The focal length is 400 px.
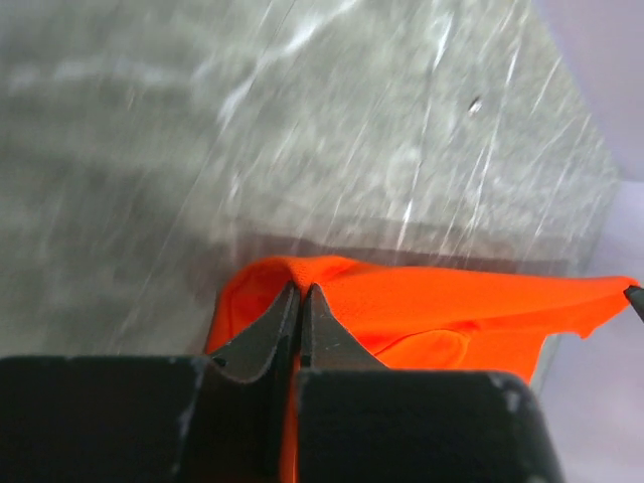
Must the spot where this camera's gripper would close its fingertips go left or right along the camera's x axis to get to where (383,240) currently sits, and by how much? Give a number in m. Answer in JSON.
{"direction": "right", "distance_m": 0.045}

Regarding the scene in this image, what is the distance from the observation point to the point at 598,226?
0.676 meters

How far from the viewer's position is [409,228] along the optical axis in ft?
0.856

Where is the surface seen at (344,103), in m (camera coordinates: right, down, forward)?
(0.012, -0.068, 0.190)

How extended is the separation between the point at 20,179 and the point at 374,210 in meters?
0.167

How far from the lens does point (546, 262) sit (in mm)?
513

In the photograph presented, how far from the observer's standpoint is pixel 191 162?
0.480 feet

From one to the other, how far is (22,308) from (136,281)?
1.37 inches

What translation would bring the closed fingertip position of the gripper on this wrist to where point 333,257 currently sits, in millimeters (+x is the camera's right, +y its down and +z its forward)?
(12, -12, 38)

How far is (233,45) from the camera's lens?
0.474ft

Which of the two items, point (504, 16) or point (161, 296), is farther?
point (504, 16)

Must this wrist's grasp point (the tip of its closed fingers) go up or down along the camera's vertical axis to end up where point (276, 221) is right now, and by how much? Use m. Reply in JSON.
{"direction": "up", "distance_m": 0.028}

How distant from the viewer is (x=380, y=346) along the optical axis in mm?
239

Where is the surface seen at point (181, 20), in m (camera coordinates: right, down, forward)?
(-0.046, -0.074, 0.130)

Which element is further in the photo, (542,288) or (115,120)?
(542,288)

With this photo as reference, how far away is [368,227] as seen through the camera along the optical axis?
0.759 ft

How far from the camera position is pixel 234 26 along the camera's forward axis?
0.467ft

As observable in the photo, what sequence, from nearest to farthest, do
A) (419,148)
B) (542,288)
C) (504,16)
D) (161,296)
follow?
1. (161,296)
2. (419,148)
3. (504,16)
4. (542,288)

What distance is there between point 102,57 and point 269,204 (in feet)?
0.272

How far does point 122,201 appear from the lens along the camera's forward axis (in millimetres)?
134

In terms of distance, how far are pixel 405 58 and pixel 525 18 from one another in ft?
0.485

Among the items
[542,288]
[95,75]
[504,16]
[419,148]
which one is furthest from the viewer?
[542,288]

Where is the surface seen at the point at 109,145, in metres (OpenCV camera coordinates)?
(-0.068, -0.032, 0.126)

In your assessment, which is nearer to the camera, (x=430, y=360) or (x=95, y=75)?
(x=95, y=75)

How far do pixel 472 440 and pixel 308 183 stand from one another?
16.6 centimetres

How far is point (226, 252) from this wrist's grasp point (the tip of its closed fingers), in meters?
0.042

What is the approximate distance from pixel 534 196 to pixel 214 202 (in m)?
0.368
